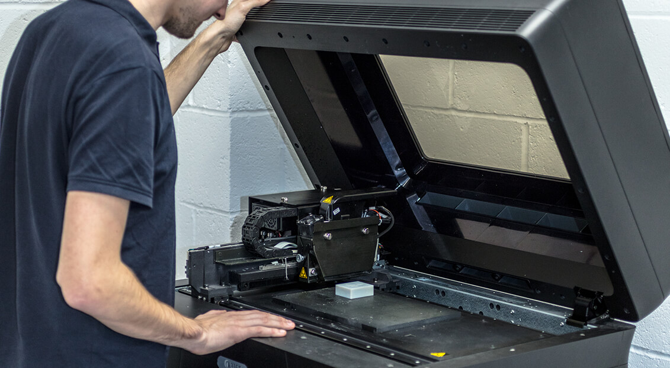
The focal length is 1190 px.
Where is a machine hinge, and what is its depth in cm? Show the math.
Pixel: (587, 308)
Edge pixels: (574, 326), (600, 291)
Span in the image = sqrt((600 - 574)^2 + (326 - 291)^2) = 44 px
Actual span ≈ 8.5 cm
Depth = focal length * actual span / span in the image = 1190 * 8.5 / 44 = 229.9 cm
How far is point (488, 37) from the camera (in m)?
2.022
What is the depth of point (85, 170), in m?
1.933
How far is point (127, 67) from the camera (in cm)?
196.3
